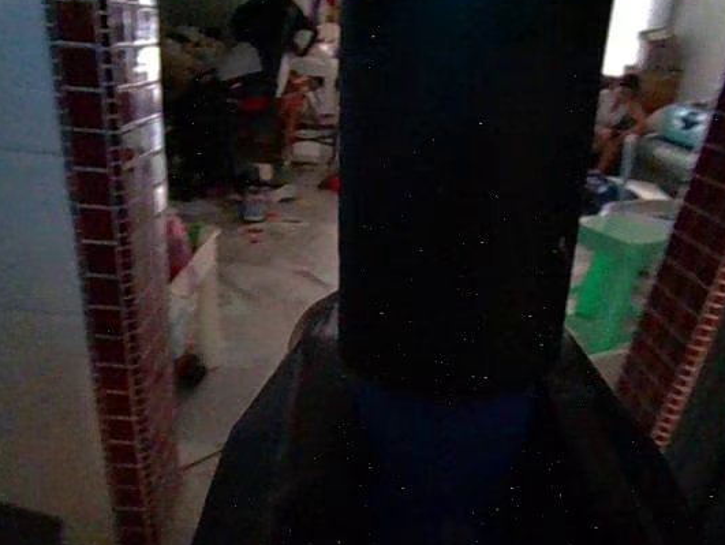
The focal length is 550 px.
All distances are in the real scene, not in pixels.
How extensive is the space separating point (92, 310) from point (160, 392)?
0.229m

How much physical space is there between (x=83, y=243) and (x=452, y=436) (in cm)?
80.6

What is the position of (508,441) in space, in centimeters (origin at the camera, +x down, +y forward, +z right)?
(2.0, 6.5, 1.7)

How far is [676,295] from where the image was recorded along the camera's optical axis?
947mm

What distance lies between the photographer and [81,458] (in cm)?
91.8

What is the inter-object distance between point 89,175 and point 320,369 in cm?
76.1

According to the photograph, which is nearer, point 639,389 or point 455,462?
point 455,462

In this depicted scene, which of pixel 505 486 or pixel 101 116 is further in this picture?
pixel 101 116

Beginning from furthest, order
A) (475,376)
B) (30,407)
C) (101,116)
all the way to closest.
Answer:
(30,407)
(101,116)
(475,376)

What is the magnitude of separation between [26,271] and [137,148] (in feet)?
0.775

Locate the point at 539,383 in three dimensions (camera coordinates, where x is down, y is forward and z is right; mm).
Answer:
(13, 65, 21)

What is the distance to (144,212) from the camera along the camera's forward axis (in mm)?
830

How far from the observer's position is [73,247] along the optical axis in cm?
77.0

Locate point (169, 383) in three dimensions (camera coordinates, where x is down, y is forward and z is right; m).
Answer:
(0.205, 1.021, -0.357)

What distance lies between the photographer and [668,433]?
94.5cm

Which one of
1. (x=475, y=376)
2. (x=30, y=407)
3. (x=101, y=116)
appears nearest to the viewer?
(x=475, y=376)

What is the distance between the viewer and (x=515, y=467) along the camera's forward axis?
6.7 centimetres

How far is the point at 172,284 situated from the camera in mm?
1118

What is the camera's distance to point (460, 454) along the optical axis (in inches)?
2.51

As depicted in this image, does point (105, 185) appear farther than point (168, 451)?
No

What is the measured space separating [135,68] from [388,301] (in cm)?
81.2

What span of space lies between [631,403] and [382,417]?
3.656 feet

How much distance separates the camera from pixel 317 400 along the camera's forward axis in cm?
6.2
